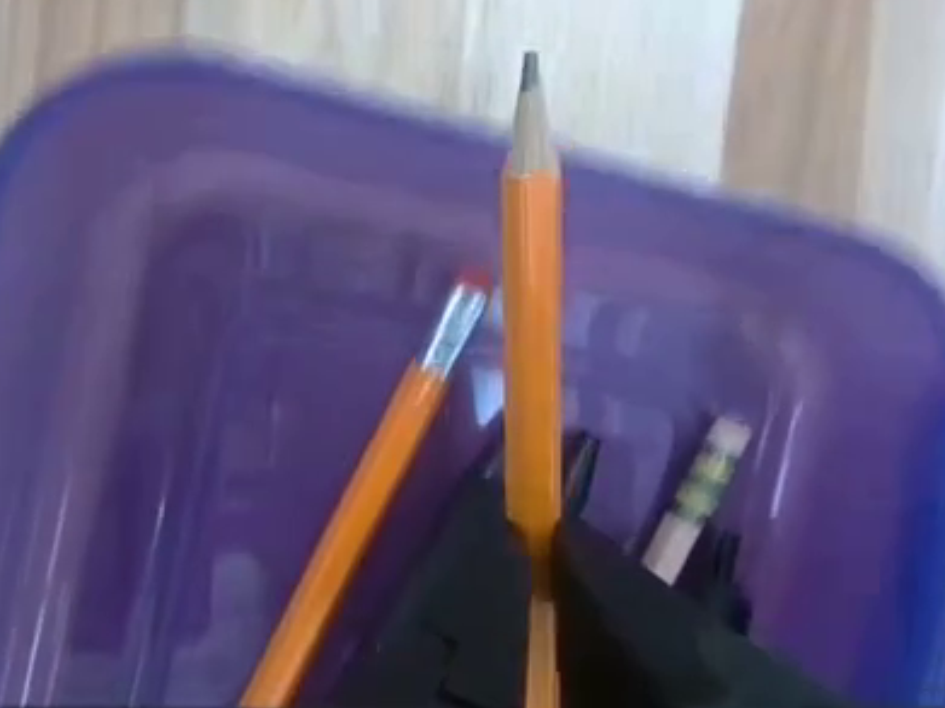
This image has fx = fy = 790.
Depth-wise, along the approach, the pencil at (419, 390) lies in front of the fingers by three centimetres.
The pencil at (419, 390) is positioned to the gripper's left.
